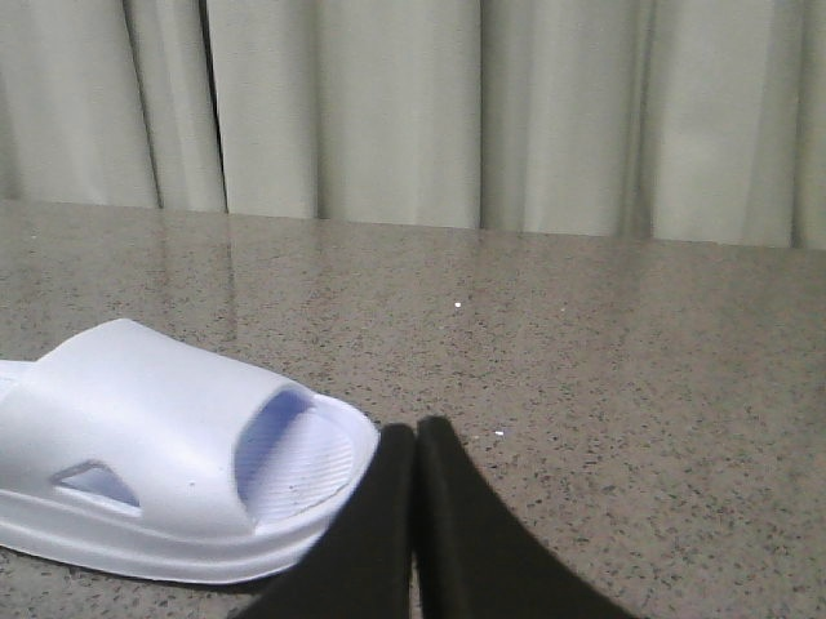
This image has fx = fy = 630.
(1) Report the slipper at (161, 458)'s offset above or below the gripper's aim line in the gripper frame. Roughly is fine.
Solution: Go 5 centimeters down.
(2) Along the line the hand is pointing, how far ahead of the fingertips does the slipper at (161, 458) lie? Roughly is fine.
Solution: About 8 centimeters, forward only.
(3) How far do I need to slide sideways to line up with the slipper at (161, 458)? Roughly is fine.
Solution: Roughly 8 centimeters left for the slipper at (161, 458).
